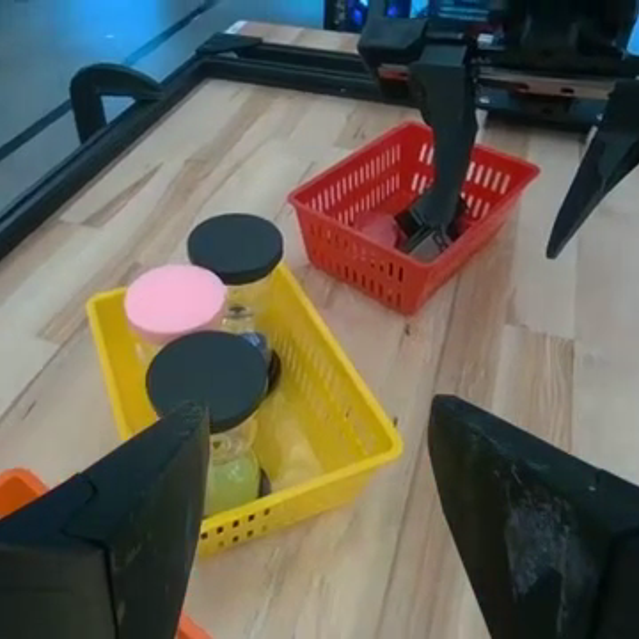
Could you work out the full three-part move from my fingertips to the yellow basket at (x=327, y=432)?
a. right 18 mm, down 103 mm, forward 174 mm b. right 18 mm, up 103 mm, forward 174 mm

a

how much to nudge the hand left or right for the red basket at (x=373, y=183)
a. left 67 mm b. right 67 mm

b

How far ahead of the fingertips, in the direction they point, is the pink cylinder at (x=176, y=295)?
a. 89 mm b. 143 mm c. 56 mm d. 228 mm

b

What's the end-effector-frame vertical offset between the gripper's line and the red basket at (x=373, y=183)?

Up 6 mm

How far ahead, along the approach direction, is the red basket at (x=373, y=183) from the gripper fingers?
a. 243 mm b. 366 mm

b

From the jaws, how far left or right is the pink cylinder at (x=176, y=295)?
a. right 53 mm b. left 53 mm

b

